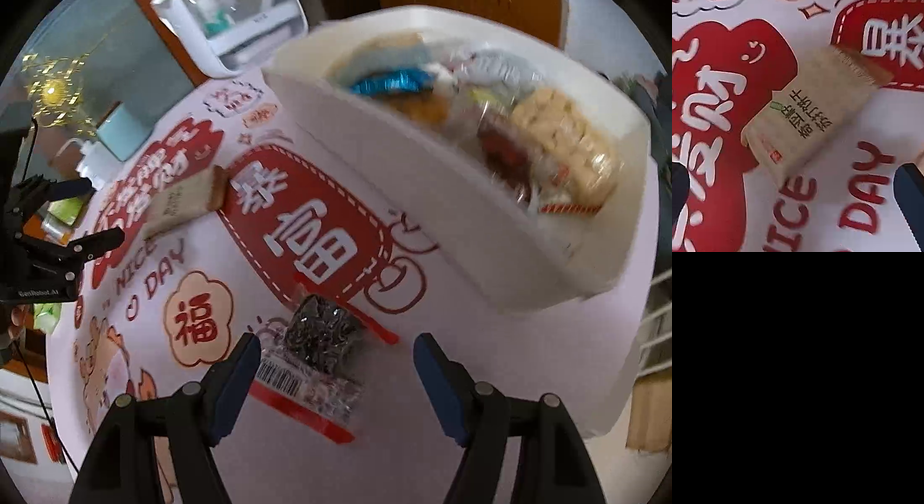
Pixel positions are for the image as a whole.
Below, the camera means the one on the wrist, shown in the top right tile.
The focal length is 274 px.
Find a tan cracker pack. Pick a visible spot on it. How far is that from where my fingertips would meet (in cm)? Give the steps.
Where the fingertips would meet: pixel (787, 163), depth ≈ 13.1 cm
Tan cracker pack: pixel (813, 111), depth ≈ 22.1 cm
Ahead = object depth - fingertip depth = 22.1 - 13.1 = 9.0 cm
Right of the fingertips ≈ 2.0 cm
Down from the fingertips ≈ -1.9 cm
Distance = √(ahead² + right² + down²) = √(9.0² + 2.0² + (-1.9)²) = 9.4 cm
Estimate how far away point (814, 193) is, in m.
0.211
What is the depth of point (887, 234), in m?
0.177
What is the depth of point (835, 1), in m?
0.267
